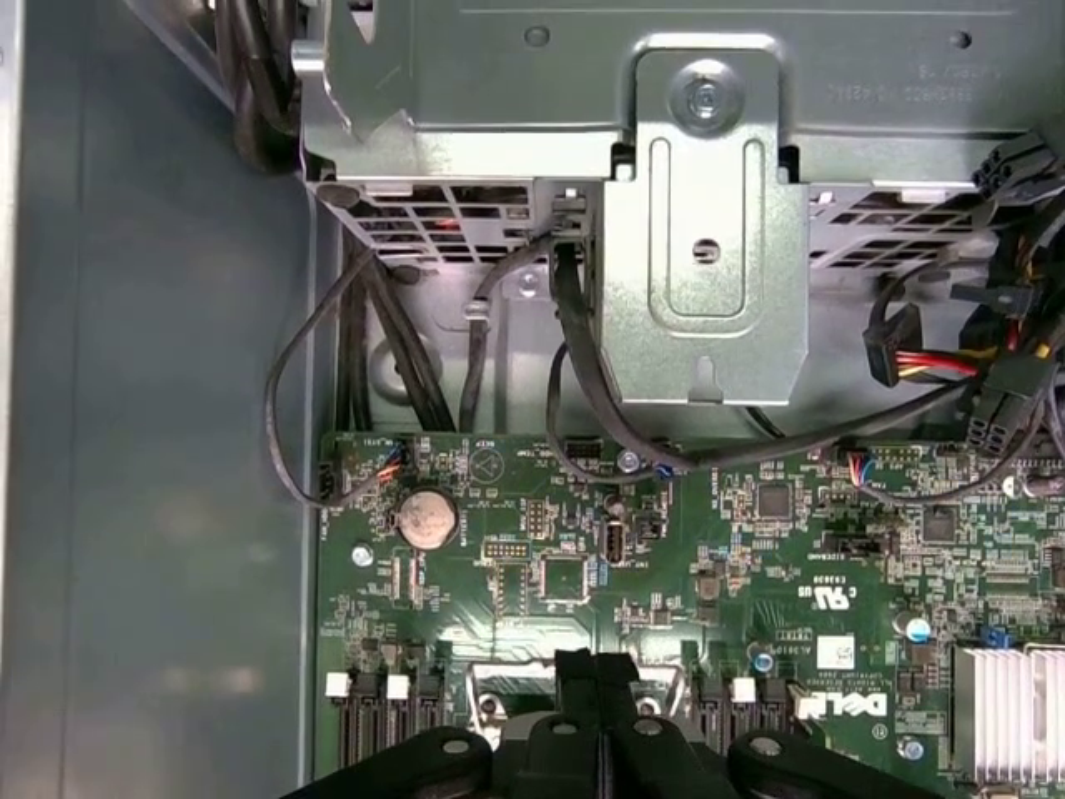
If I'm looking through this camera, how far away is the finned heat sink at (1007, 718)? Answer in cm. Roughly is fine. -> ~22 cm.
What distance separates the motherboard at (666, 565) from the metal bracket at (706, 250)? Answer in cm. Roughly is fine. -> ~12 cm.
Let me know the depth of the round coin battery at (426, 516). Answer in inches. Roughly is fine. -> ~9 in.
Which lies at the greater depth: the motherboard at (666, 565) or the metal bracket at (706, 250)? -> The motherboard.
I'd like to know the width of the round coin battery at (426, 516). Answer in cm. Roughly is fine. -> ~2 cm.
